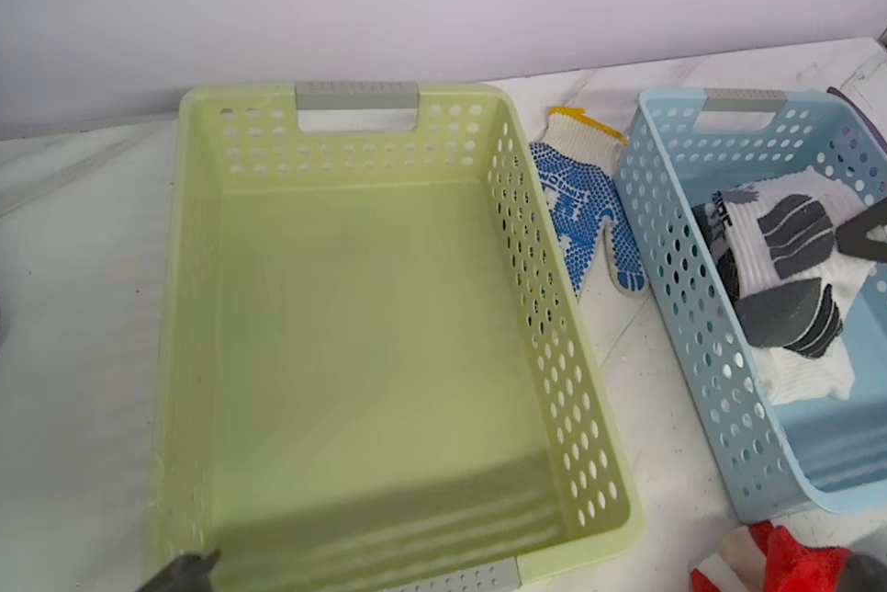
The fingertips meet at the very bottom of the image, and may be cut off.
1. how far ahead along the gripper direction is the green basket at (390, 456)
Approximately 20.4 cm.
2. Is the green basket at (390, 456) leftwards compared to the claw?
Yes.
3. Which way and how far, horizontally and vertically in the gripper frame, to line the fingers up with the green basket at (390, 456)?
8.2 cm left and 17.9 cm down.
